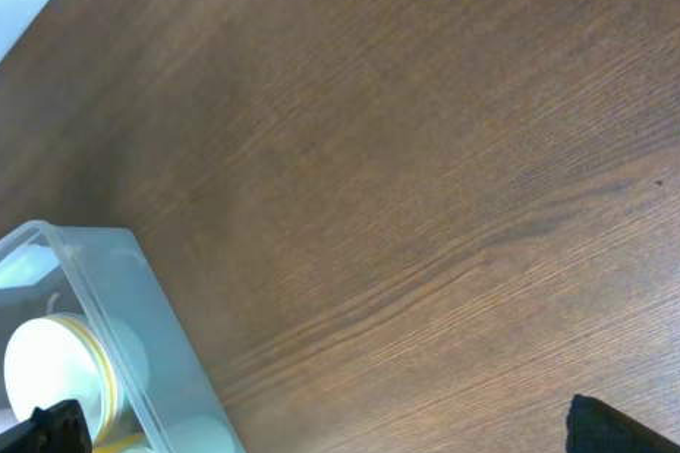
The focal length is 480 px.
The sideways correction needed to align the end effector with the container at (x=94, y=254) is 18.1 cm to the left.
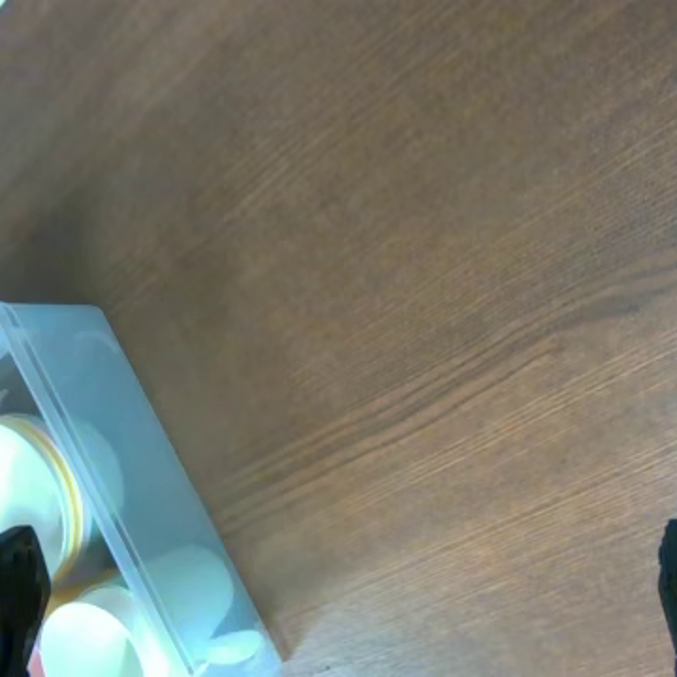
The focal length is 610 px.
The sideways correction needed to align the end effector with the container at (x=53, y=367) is 17.5 cm to the left.
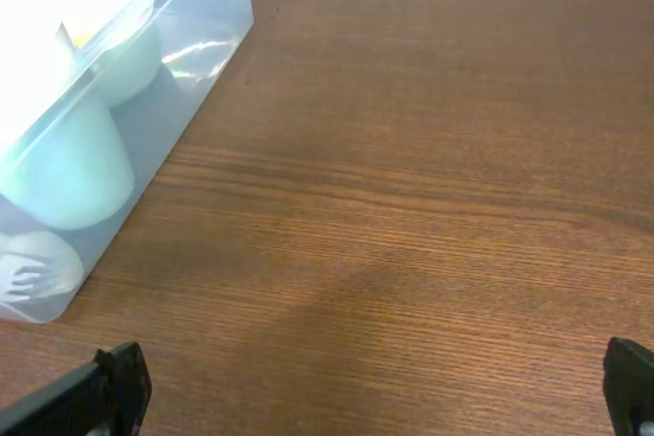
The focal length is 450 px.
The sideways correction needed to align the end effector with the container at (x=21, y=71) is 15.6 cm to the left.
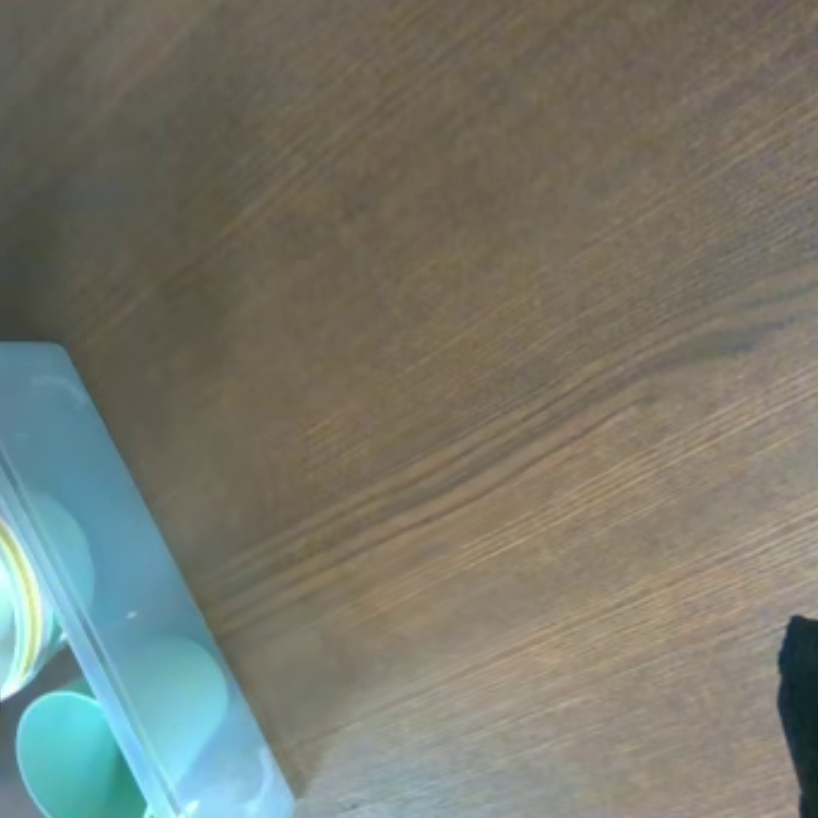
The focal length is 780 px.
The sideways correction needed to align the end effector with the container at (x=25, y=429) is 17.0 cm to the left.
